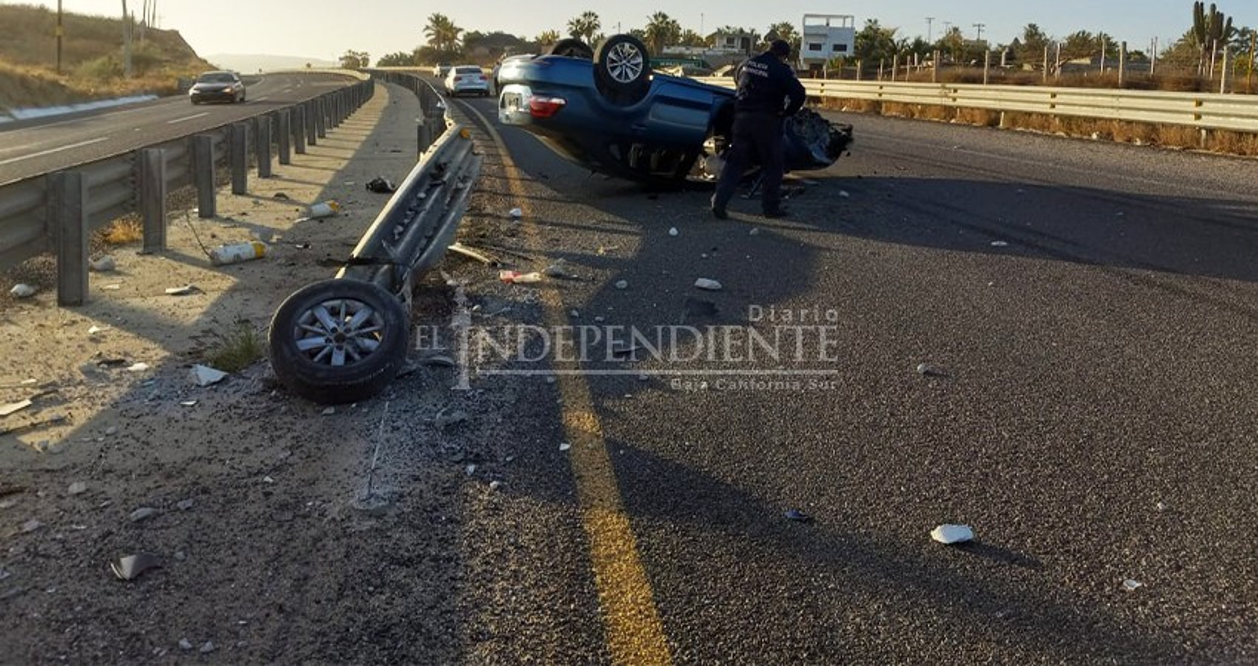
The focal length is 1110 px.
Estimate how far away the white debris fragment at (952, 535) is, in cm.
354.5
